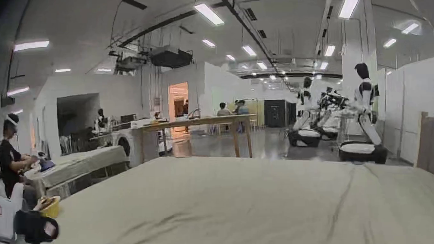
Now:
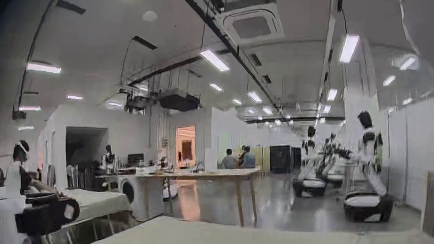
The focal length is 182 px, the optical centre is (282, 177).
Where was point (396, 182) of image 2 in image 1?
[391, 135]
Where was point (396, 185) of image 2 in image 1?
[391, 138]
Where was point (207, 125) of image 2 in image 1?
[200, 81]
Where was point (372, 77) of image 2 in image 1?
[372, 36]
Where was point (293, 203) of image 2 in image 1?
[288, 152]
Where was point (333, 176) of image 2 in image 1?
[328, 129]
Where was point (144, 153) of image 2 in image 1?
[136, 113]
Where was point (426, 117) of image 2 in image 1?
[423, 75]
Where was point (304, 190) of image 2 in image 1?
[299, 139]
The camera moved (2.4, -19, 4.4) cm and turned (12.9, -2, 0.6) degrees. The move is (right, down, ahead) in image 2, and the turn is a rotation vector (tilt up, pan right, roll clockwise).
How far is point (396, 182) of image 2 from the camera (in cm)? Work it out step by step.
Same point in image 1: (391, 135)
Lens distortion: too large to triangulate
Depth ~ 321.0 cm
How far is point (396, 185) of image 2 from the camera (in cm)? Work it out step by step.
Same point in image 1: (391, 138)
Lens distortion: too large to triangulate
Depth ~ 320.8 cm
